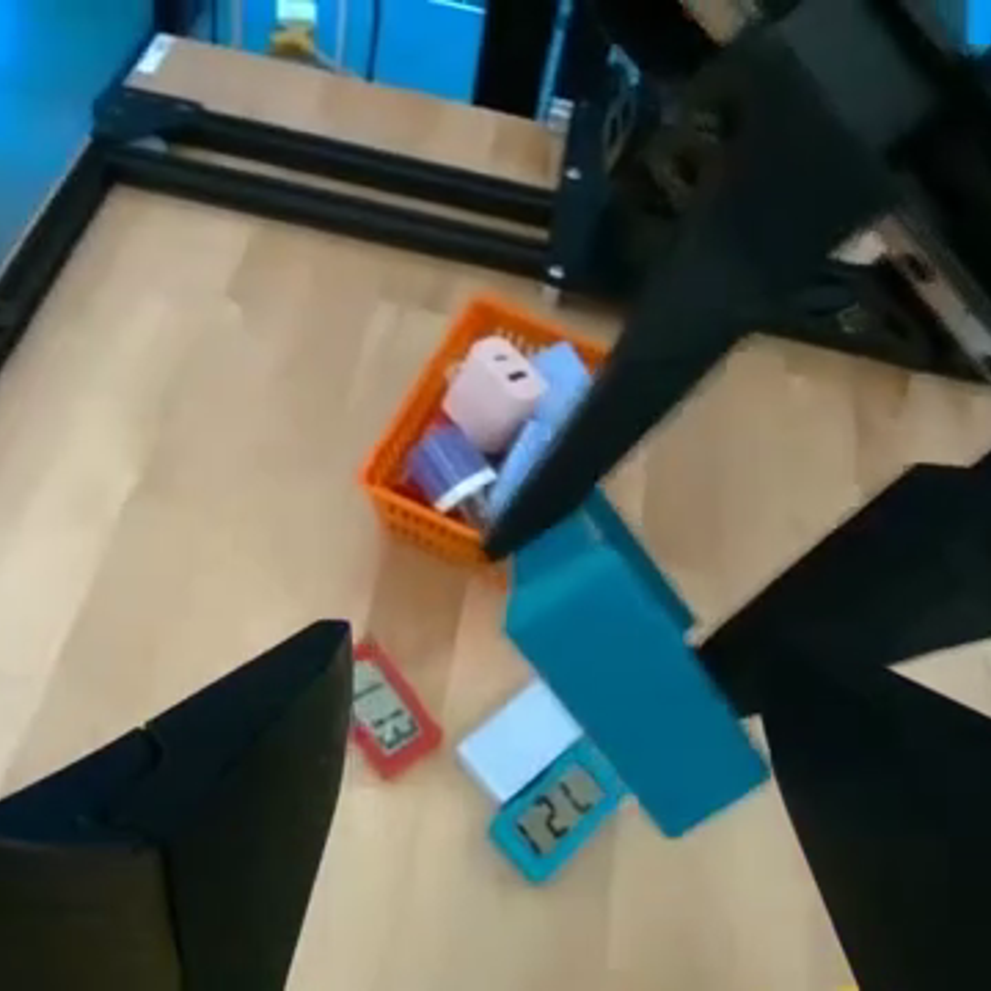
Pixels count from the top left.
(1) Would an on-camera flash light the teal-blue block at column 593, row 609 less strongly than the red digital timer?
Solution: No.
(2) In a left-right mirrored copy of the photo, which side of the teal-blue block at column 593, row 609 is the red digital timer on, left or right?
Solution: Right.
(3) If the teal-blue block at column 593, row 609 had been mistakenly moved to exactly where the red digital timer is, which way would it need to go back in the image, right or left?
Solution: Right.
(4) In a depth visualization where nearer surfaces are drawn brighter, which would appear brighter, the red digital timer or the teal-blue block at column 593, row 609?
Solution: The teal-blue block.
